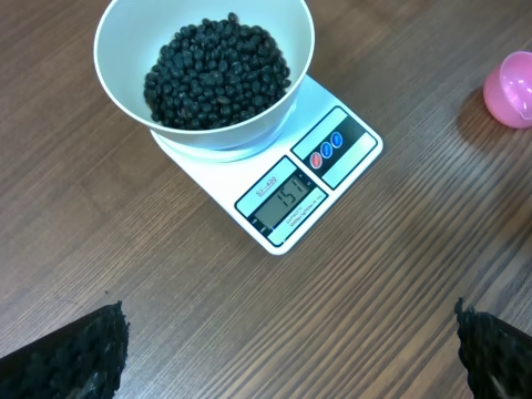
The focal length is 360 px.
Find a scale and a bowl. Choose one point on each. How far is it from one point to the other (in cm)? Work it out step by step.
Scale: at (276, 178), depth ≈ 32.5 cm
Bowl: at (139, 26), depth ≈ 30.4 cm
Offset across the image ≈ 17.4 cm
Depth offset = 32.5 - 30.4 = 2.1 cm
Distance = √(offset across the image² + depth offset²) = √(17.4² + 2.1²) = 17.5 cm
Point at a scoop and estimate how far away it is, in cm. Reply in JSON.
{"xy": [523, 92], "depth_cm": 35.7}
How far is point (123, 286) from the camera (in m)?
0.316
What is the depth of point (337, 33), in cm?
40.2
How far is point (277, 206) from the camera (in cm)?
32.0
